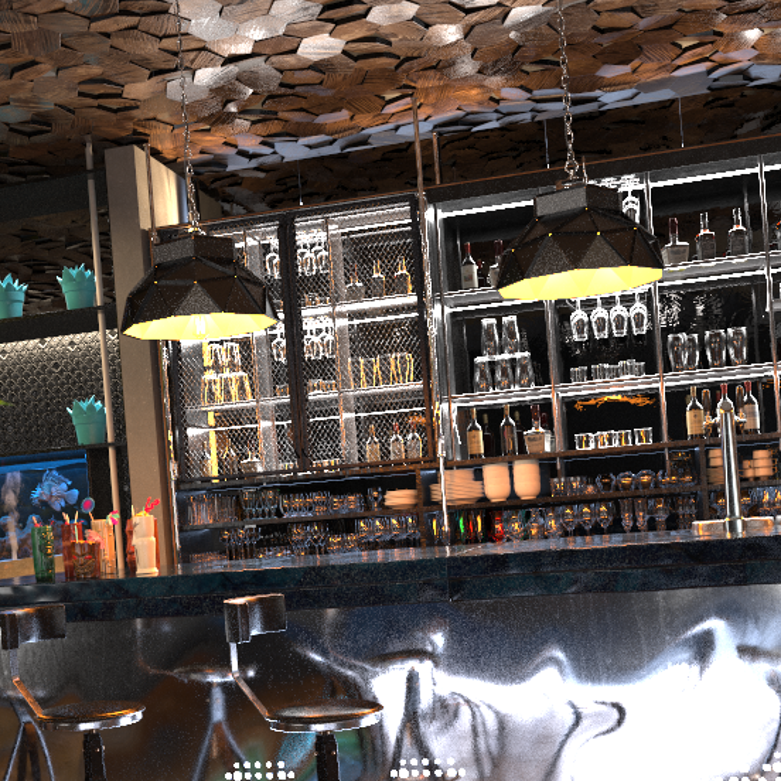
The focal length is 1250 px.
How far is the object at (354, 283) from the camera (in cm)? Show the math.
Edges: (354, 265), (352, 301)
Real span ≈ 21.0 cm
Span in pixels = sqrt((354 - 352)^2 + (301 - 265)^2) = 36 px
Distance = focal length * real span / span in pixels = 1250 * 21.0 / 36 = 729.2 cm
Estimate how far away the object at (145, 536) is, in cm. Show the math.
Edges: (148, 497), (147, 576)
Real span ≈ 28.2 cm
Span in pixels = sqrt((148 - 147)^2 + (576 - 497)^2) = 79 px
Distance = focal length * real span / span in pixels = 1250 * 28.2 / 79 = 446.2 cm
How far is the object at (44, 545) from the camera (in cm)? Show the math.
Edges: (36, 515), (38, 583)
Real span ≈ 24.8 cm
Span in pixels = sqrt((38 - 36)^2 + (583 - 515)^2) = 68 px
Distance = focal length * real span / span in pixels = 1250 * 24.8 / 68 = 455.9 cm
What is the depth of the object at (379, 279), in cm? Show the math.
Edges: (377, 259), (377, 299)
Real span ≈ 22.9 cm
Span in pixels = 299 - 259 = 40 px
Distance = focal length * real span / span in pixels = 1250 * 22.9 / 40 = 715.6 cm
